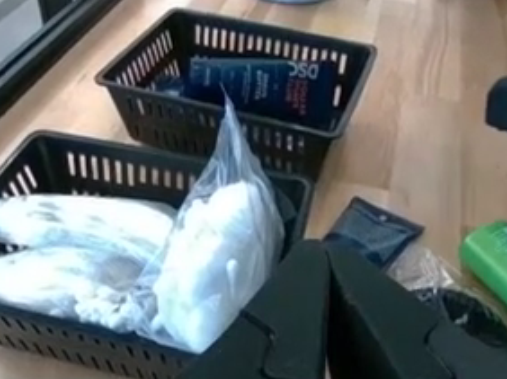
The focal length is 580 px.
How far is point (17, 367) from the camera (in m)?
0.265
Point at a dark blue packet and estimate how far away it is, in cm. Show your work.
Location: (374, 232)
Edges: (338, 217), (404, 248)
Size in pixels = sqrt((404 - 338)^2 + (248 - 217)^2) = 73 px
Physical size: about 4.1 cm
Distance = focal length * physical size / size in pixels = 580 * 4.1 / 73 = 32.6 cm
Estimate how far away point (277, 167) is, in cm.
35.8
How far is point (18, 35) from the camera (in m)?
2.301
